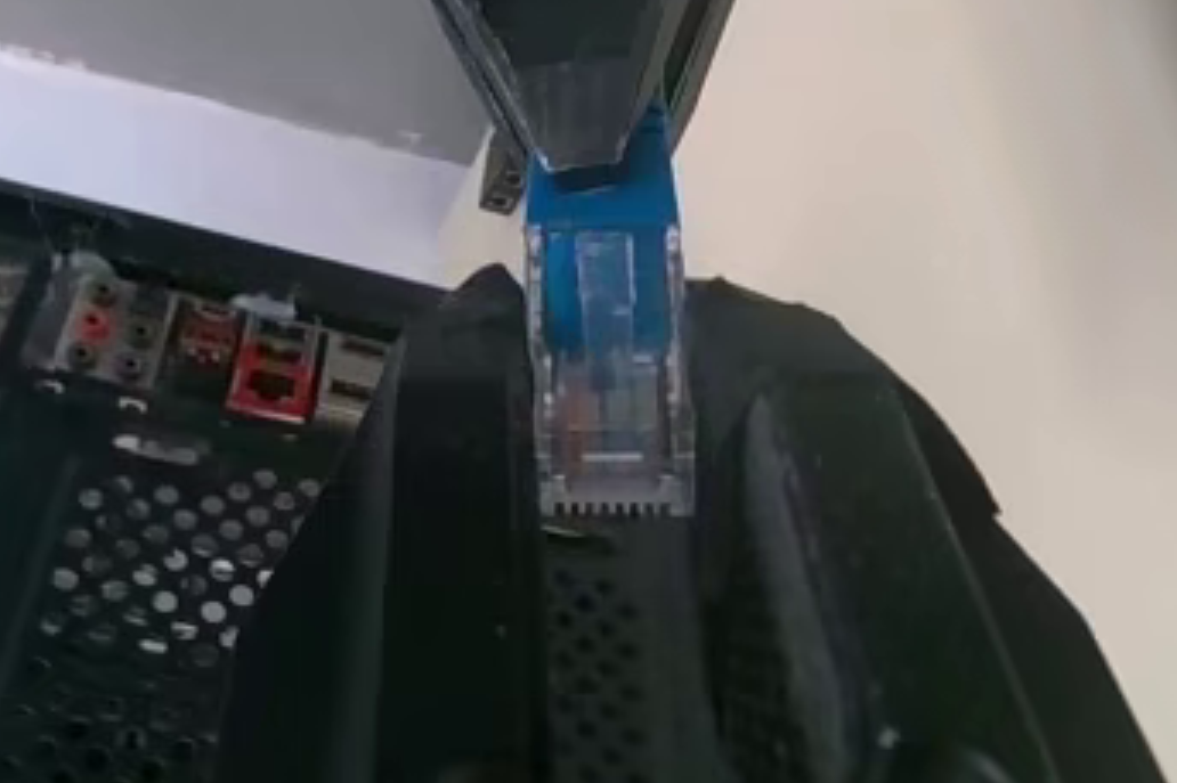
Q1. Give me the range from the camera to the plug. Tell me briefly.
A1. Looks like 4 in.

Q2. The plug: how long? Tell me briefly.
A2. That's around 1 in.

